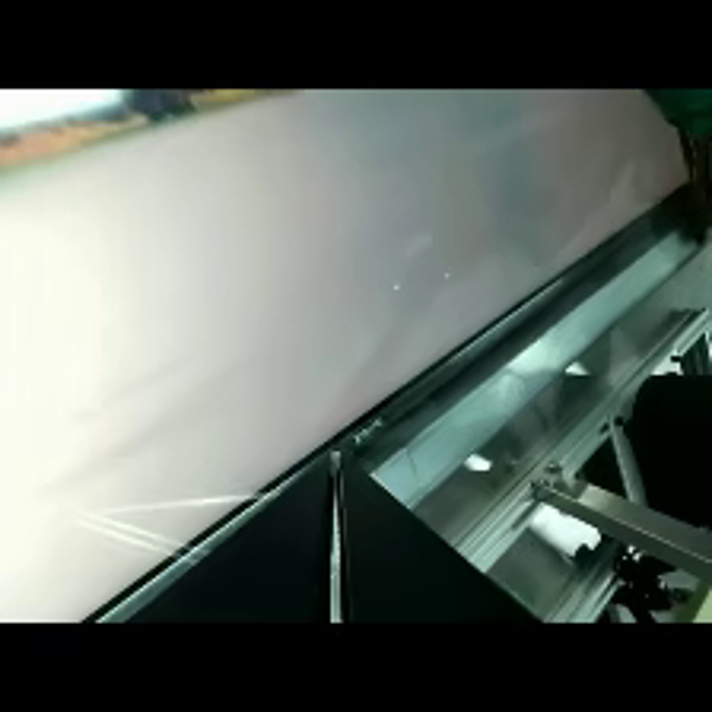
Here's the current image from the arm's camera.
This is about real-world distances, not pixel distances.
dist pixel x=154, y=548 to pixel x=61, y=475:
6 cm
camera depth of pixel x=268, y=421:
44 cm
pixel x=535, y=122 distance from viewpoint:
62 cm
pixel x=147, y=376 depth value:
39 cm
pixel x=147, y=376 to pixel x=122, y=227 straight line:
8 cm
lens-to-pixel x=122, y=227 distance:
37 cm
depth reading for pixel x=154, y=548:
39 cm
